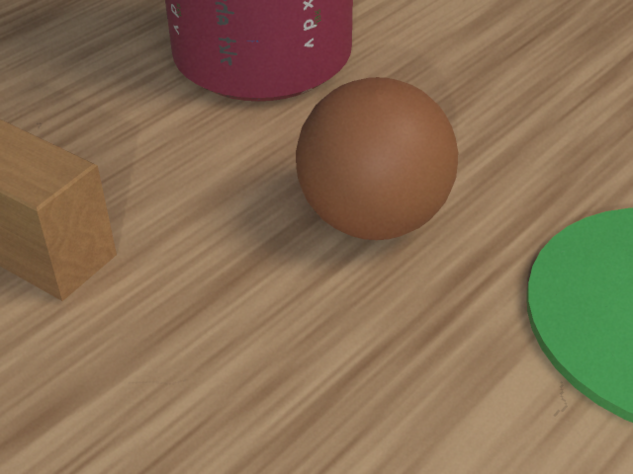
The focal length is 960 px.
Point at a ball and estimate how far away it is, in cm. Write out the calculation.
Pixel: (377, 158)
Edges: (376, 77), (376, 239)
Apparent span = 239 - 77 = 162 px
Real span ≈ 5.3 cm
Distance = focal length × real span / apparent span = 960 × 5.3 / 162 = 31.4 cm
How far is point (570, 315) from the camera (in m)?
0.303
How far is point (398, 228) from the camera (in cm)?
31.1
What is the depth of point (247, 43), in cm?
36.8
